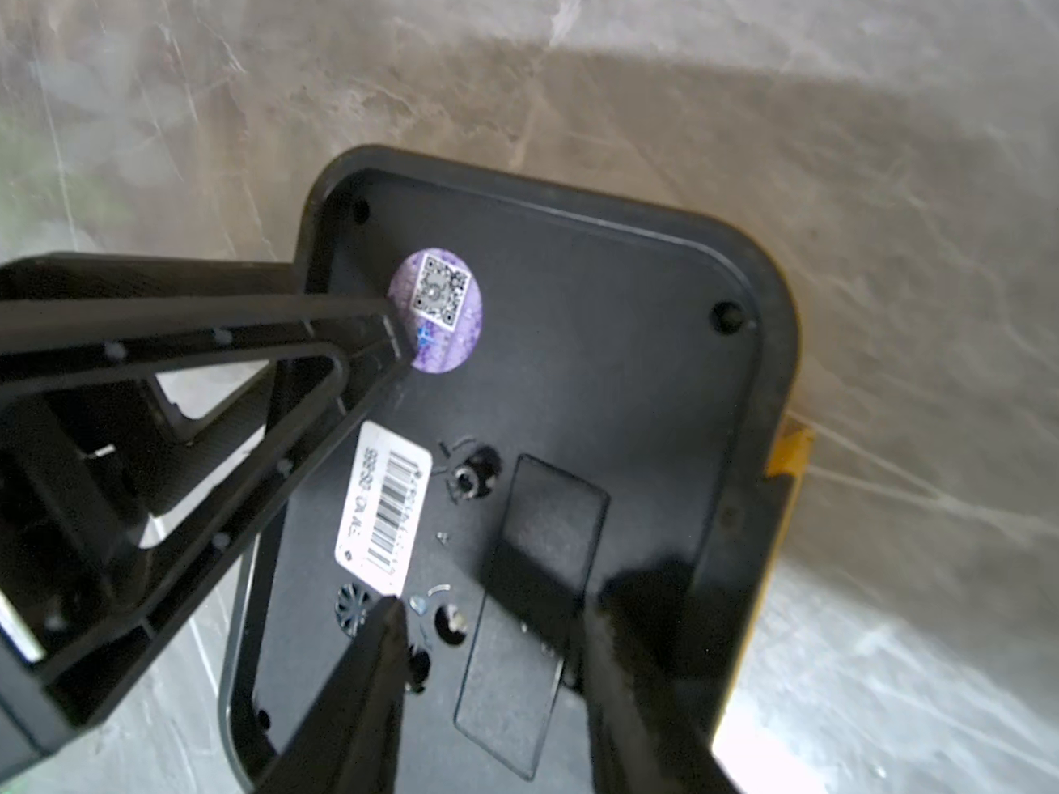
- how far away is the round purple sticker @ (438, 299) from the paper barcode label @ (389, 481)
- about 3.8 centimetres
- what length is the paper barcode label @ (389, 481)
- about 3.2 centimetres
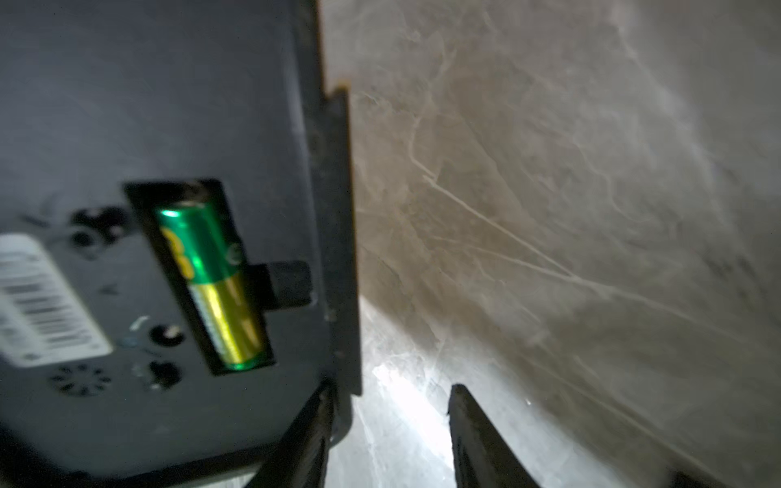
- what length is the battery
- about 4.5 centimetres
